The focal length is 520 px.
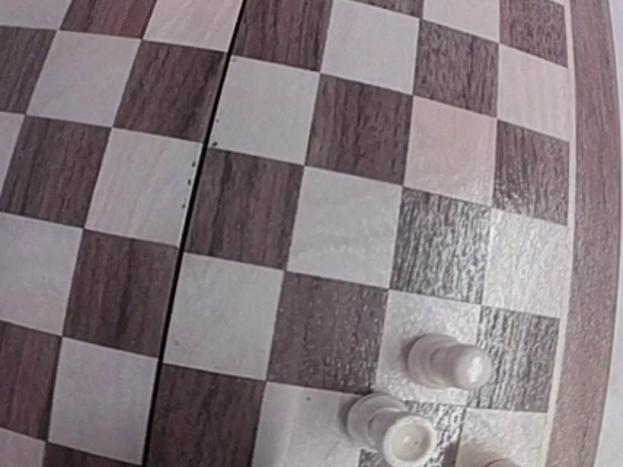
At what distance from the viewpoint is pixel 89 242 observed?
0.441 feet

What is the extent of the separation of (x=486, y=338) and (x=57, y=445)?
0.128m

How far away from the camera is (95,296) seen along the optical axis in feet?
0.433

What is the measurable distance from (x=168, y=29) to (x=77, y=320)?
92 mm

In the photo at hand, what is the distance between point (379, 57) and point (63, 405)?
0.461ft

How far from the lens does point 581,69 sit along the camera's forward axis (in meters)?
0.170

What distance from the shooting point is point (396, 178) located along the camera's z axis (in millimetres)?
150

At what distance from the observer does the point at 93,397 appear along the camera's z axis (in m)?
0.127

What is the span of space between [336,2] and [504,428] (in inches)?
5.74

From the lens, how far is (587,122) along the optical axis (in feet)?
0.545

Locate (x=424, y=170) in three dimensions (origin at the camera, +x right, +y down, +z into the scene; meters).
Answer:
(0.034, -0.019, 0.152)

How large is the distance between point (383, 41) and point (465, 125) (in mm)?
38

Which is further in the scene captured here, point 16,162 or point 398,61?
point 398,61

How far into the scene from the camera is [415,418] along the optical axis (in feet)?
0.357

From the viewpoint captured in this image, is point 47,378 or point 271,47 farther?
point 271,47

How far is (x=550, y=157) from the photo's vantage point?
6.32 inches

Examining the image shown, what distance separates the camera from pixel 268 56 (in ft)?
0.497

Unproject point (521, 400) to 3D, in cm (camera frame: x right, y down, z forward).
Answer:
(6.5, 5.1, 14.4)

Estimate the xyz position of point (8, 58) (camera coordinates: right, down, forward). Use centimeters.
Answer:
(-9.8, -5.7, 14.0)

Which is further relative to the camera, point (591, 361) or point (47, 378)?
point (591, 361)

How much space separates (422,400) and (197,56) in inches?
4.81
